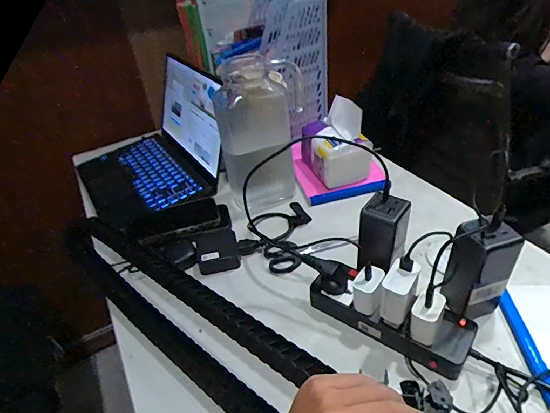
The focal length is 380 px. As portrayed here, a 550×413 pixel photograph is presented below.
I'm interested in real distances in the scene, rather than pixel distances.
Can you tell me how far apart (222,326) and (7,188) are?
0.65 m

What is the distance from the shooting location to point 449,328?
455 millimetres

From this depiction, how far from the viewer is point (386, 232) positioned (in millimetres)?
480

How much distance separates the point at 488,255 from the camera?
0.42m

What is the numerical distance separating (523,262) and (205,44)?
0.76 meters

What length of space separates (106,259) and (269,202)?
31.2 centimetres

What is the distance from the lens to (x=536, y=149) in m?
0.94

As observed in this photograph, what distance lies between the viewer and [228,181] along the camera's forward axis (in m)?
0.79

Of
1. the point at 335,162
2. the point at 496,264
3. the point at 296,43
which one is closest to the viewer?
the point at 496,264

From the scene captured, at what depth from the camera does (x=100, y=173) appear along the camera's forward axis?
0.91 metres

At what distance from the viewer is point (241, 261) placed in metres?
0.62

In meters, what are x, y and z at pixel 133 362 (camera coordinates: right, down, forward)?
(-0.186, 0.205, 0.497)

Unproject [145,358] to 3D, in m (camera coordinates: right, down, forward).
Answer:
(-0.173, 0.202, 0.503)

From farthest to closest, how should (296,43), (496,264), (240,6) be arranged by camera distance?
(240,6) → (296,43) → (496,264)

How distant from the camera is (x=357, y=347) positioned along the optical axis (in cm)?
47.6

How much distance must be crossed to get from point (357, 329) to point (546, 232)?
102.6 cm

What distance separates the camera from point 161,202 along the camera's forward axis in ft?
2.53

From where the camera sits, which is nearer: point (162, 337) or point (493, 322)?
point (493, 322)

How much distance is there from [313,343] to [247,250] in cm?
19.7

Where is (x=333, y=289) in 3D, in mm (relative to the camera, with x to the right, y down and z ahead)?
(78, 112, 509)

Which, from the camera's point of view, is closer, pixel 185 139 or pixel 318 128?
pixel 318 128

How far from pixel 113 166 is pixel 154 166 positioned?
128 millimetres

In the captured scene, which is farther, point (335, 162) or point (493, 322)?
point (335, 162)
